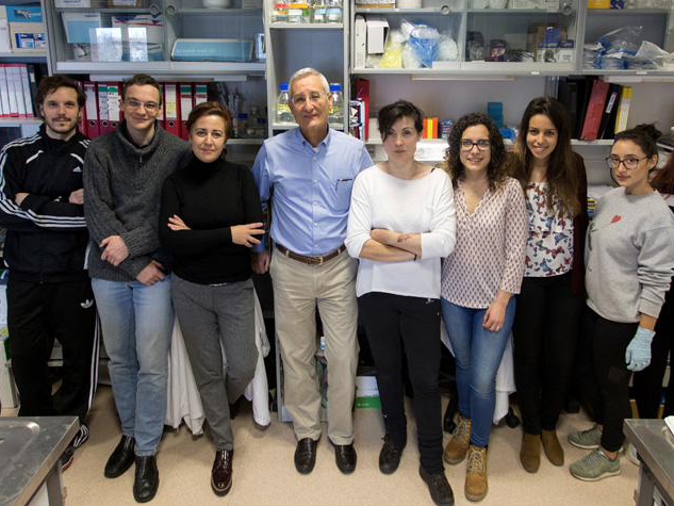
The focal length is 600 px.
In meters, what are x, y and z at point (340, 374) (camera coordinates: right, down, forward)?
(0.02, 0.52, 2.59)

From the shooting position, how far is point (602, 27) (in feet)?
10.5

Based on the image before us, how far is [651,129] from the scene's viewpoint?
2.26 meters

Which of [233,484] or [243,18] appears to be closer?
[233,484]

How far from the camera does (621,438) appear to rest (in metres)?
2.50

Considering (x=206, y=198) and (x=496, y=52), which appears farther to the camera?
(x=496, y=52)

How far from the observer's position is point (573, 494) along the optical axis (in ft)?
7.96

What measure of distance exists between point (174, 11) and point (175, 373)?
6.14 feet

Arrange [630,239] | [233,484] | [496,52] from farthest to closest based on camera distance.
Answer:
1. [496,52]
2. [233,484]
3. [630,239]

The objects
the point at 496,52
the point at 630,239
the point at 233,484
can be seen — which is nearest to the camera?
the point at 630,239

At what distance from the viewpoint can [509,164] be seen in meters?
2.33

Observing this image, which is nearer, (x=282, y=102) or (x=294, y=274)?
(x=294, y=274)

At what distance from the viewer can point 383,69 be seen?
297 cm

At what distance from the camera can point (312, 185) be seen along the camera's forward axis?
2421mm

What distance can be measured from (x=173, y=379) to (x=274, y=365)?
0.58 metres

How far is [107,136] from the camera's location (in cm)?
238

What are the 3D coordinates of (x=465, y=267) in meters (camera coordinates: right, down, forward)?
(0.49, 0.06, 2.29)

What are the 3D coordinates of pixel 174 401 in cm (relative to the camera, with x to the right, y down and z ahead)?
(-74, 68, 279)

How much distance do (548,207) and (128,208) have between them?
1628 millimetres

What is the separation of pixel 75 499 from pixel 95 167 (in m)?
1.33

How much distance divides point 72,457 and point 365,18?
252 cm

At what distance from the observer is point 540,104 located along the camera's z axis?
7.27 feet

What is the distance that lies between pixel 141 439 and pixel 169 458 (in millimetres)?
231
